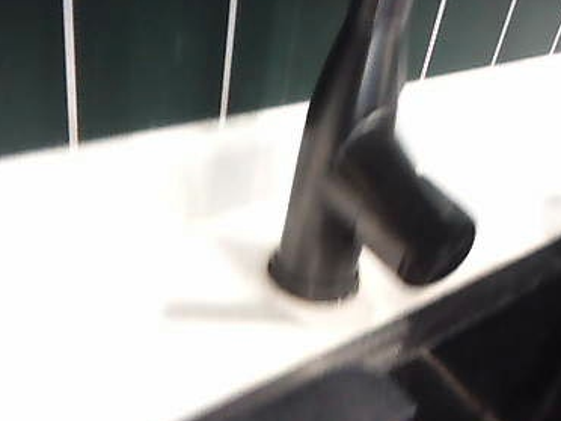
Question: Verify: the spot at pixel column 190, row 11 has smaller depth from the camera than the spot at pixel column 510, row 24.
Answer: yes

Question: How far into the scene is the spot at pixel column 350, row 216, counting from the camera?
Answer: about 29.0 centimetres

Question: How far apart are the spot at pixel column 190, row 11 and the spot at pixel column 246, row 29 in real space, point to point?
Answer: about 3.3 centimetres

Question: Distance of the spot at pixel column 98, row 371 from the lens?
Answer: about 29.0 centimetres

Question: The spot at pixel column 246, row 29 — depth?
Answer: about 33.8 centimetres

Question: distance from the spot at pixel column 98, row 371 to the spot at pixel column 2, row 295?
Answer: about 6.2 centimetres

